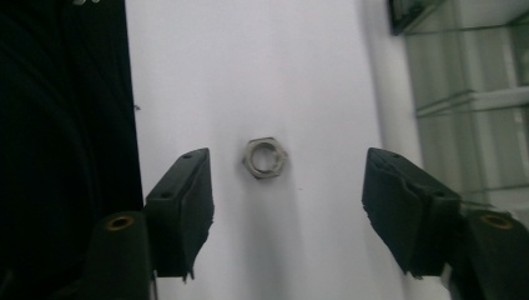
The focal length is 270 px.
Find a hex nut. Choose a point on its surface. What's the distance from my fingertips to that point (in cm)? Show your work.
Where the fingertips would meet: at (285, 165), depth ≈ 11.2 cm
Hex nut: at (267, 143), depth ≈ 14.0 cm
Forward = object depth - fingertip depth = 14.0 - 11.2 = 2.8 cm
Right of the fingertips ≈ -0.7 cm
Down from the fingertips ≈ -1.0 cm
Straight-line distance = sqrt(forward^2 + right^2 + down^2) = sqrt(2.8^2 + (-0.7)^2 + (-1.0)^2) = 3.1 cm
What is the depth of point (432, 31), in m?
0.155
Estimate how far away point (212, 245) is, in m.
0.144
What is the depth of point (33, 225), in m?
0.189
